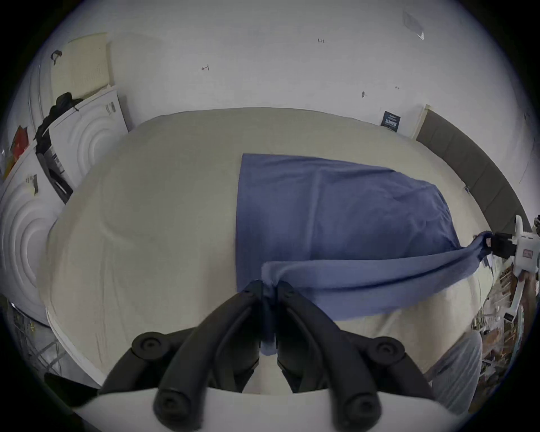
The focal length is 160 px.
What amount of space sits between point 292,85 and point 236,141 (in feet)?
2.09

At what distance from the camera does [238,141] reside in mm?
441

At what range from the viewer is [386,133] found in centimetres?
69.5

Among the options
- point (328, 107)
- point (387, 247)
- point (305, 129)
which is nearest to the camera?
point (387, 247)

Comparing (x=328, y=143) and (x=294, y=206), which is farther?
(x=328, y=143)

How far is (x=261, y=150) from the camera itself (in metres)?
0.41

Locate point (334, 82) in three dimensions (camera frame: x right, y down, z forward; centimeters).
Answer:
(37.8, -80.0, 67.4)

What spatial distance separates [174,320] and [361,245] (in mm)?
308

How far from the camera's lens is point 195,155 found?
38.9 centimetres

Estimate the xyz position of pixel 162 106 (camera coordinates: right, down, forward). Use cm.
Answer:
(-70.0, -71.5, 70.6)

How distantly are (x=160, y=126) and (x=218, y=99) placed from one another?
1.246 feet

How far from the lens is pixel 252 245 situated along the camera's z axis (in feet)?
0.76

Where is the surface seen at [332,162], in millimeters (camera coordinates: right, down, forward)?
(164, -143, 385)

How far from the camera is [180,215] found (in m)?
0.26

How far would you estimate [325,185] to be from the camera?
329mm

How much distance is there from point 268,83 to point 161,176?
798mm

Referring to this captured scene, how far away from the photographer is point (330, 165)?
376 millimetres

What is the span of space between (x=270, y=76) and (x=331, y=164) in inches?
28.79

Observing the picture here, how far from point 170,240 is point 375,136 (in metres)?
0.90

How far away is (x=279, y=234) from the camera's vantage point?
24.7 cm

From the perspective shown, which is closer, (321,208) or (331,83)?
(321,208)

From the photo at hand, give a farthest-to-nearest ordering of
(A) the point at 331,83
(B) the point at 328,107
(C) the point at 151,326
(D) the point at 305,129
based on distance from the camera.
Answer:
(B) the point at 328,107 > (A) the point at 331,83 > (D) the point at 305,129 > (C) the point at 151,326

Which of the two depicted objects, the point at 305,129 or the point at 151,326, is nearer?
the point at 151,326
